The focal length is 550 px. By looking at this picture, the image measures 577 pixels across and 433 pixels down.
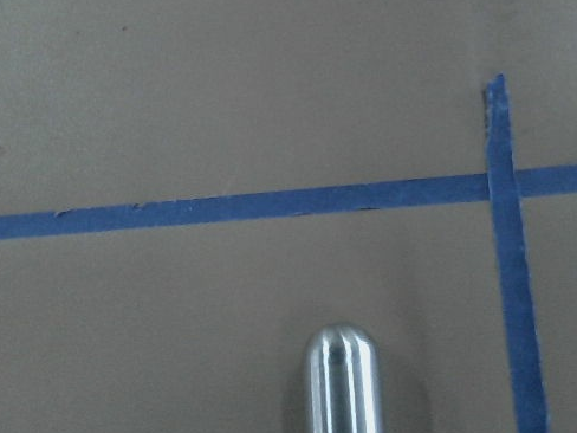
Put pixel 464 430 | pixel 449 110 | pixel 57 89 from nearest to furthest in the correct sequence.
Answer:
pixel 464 430, pixel 449 110, pixel 57 89

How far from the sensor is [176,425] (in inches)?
7.47

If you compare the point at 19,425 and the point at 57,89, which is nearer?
the point at 19,425

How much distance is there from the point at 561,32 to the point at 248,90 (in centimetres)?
11.7

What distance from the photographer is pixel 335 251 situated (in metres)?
0.193

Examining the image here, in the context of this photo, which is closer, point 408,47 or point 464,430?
point 464,430

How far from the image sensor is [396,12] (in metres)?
0.211

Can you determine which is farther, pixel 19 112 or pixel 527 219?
pixel 19 112

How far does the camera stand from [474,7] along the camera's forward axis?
0.205 meters

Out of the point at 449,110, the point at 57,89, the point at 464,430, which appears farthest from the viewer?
the point at 57,89

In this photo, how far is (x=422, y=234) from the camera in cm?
18.8

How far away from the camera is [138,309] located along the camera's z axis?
0.666 ft

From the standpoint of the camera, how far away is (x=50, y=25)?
243 mm

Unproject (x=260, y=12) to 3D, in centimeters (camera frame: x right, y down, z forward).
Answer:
(-1.1, -8.2, 22.3)

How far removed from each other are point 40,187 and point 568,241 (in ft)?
0.648

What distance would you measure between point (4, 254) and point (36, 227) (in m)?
0.016

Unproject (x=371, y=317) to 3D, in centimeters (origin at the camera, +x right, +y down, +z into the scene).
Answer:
(2.8, 3.4, 18.5)

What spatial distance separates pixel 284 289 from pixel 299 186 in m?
0.038

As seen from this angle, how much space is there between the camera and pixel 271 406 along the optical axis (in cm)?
18.5

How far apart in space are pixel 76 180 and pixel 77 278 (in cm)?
3.9

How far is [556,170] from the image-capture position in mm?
184

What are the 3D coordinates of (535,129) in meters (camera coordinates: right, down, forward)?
(0.086, -0.030, 0.189)
